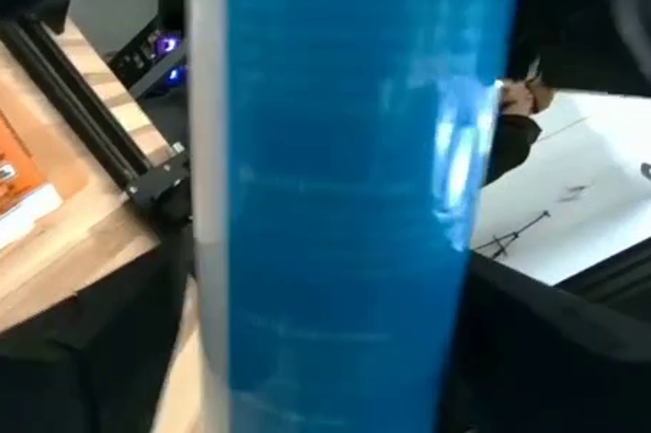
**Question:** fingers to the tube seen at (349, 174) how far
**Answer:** Looks like 5.2 cm.

